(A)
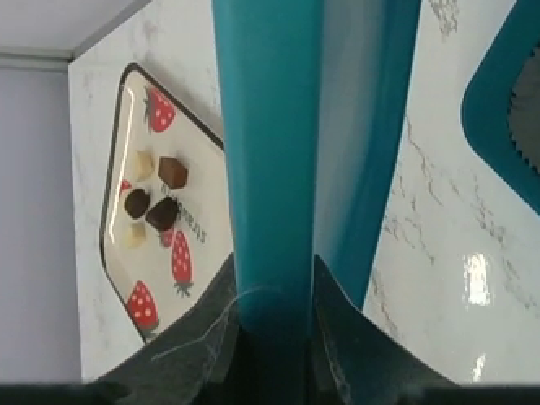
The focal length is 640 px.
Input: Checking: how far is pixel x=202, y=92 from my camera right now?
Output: 57.8 centimeters
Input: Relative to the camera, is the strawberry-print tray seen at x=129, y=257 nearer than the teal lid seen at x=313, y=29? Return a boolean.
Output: false
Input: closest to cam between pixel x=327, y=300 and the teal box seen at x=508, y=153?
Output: pixel x=327, y=300
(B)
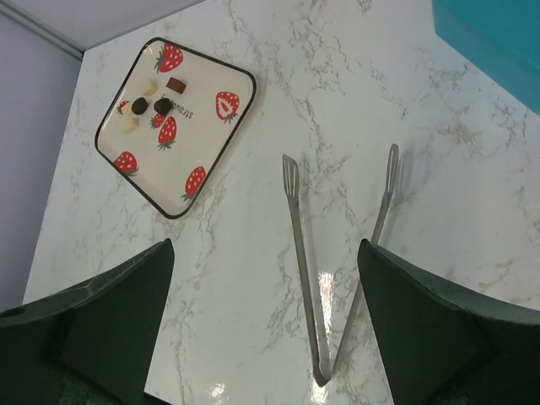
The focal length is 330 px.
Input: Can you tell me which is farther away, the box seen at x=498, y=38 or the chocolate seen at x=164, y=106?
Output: the chocolate
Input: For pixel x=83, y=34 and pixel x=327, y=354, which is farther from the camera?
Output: pixel x=83, y=34
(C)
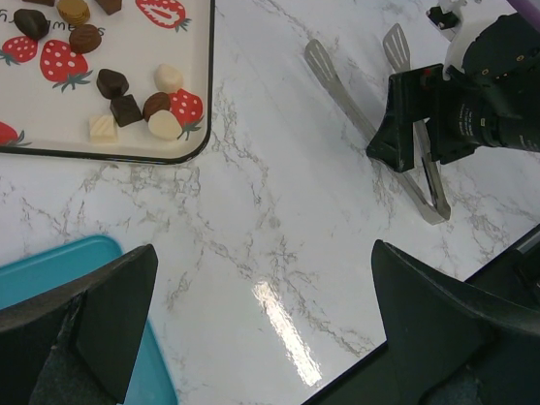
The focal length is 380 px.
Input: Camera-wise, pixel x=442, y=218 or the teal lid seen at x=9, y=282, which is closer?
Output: the teal lid seen at x=9, y=282
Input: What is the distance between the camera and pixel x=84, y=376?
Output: 9.0 centimeters
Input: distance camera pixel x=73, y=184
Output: 36.9 centimeters
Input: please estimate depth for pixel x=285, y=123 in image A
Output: 7.9 centimeters
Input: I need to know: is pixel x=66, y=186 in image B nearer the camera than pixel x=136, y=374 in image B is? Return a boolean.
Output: false
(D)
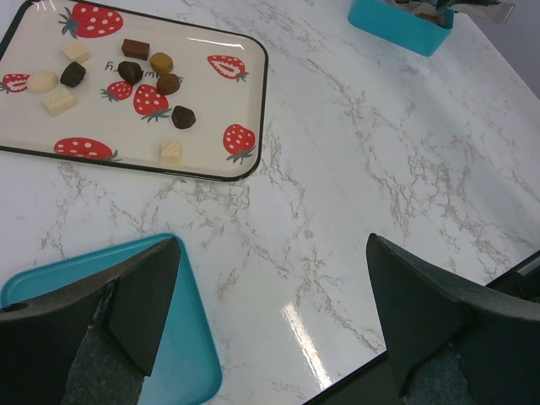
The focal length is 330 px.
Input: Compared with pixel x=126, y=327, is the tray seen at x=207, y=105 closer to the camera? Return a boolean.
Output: false
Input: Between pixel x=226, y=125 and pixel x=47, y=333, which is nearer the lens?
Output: pixel x=47, y=333
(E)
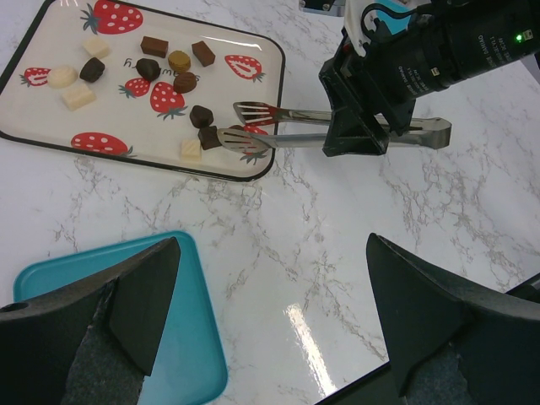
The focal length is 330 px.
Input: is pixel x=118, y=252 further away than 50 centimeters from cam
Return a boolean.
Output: false
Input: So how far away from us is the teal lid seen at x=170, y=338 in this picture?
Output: 34.9 centimeters
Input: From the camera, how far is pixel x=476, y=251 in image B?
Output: 32.2 centimeters
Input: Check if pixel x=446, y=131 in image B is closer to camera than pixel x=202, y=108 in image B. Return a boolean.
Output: true
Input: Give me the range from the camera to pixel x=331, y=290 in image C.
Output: 40.5 centimeters
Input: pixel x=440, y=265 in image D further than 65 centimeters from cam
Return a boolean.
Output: false
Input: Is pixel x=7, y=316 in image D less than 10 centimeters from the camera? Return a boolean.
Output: true
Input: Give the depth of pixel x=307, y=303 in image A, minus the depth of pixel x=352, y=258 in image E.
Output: -33.0 centimeters
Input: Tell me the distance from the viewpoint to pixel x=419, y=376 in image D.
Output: 9.5 centimeters
